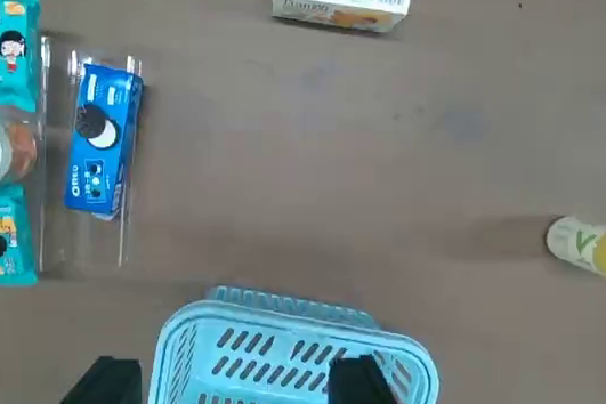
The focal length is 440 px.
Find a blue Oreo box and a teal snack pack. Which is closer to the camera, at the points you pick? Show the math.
Blue Oreo box: at (111, 93), depth ~ 52.2 cm
Teal snack pack: at (13, 56), depth ~ 47.3 cm
Depths: 47.3 < 52.2
Answer: teal snack pack
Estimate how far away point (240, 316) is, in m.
0.48
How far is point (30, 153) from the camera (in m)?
0.50
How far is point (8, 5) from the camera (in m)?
0.47
